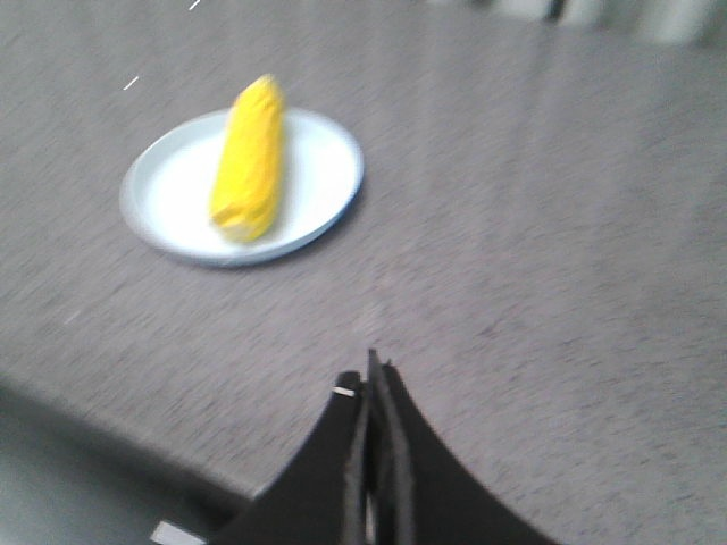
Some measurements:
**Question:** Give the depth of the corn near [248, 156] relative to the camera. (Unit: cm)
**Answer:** 42.4 cm.

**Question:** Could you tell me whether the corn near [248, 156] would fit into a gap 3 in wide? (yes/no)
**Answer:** yes

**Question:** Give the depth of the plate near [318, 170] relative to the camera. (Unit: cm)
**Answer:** Looks like 48.3 cm.

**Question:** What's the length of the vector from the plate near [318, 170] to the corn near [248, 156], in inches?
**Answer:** 3.0 in

